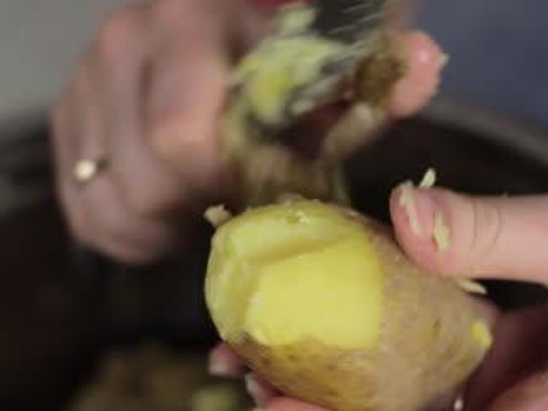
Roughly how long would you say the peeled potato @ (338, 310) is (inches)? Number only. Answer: 2.7
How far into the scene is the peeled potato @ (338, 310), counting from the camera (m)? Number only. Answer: 0.355
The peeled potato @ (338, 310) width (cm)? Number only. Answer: 4.6
